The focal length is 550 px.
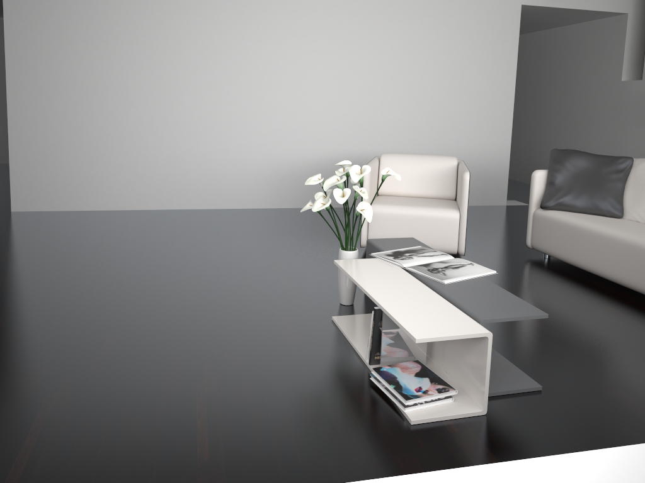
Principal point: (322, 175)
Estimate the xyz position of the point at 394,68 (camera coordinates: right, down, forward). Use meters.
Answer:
(0.77, -1.14, 5.90)

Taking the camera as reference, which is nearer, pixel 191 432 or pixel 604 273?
pixel 191 432

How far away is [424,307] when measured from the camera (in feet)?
7.16

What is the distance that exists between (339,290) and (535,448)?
4.61 ft

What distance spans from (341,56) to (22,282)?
12.1 ft

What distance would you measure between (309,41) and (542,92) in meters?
4.09

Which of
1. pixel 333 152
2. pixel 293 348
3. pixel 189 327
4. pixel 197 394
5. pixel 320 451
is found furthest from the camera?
pixel 333 152

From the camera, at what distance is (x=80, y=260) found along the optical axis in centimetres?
374

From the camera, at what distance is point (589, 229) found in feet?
11.8

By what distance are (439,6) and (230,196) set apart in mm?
3001

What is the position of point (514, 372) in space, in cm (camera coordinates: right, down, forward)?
(80, 82, 230)

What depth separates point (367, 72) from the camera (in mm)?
5842

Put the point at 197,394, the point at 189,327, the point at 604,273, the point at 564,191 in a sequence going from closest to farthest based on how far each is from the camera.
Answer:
the point at 197,394
the point at 189,327
the point at 604,273
the point at 564,191

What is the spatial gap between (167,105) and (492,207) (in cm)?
367

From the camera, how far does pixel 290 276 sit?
3542mm

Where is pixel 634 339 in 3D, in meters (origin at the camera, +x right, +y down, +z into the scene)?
(1.53, 0.81, 2.72)

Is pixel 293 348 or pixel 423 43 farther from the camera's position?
pixel 423 43

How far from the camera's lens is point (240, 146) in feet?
18.5

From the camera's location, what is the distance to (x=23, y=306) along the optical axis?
114 inches

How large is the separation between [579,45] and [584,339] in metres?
5.63

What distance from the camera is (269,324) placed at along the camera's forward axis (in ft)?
9.08

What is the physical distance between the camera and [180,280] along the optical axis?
3.40 meters

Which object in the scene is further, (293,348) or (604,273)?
(604,273)
